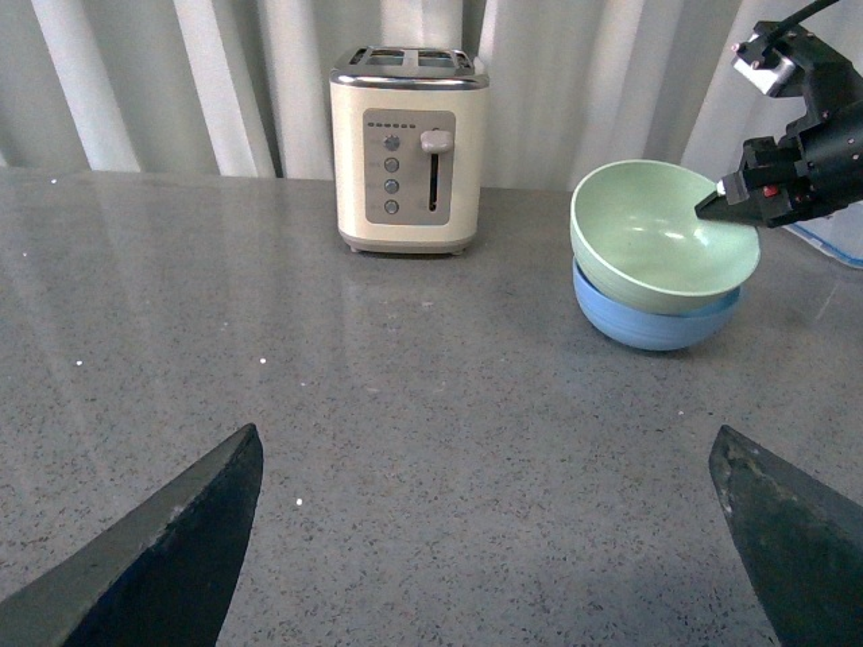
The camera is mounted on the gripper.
Your fingertips get to the cream toaster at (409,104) if you move the hand 2.8 cm to the left, 0.5 cm up and 44.4 cm forward.
The axial distance from the jaws to the blue bowl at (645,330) is 28.3 cm.
To line the gripper up with the blue bowl, it needs to move 15.8 cm to the right.
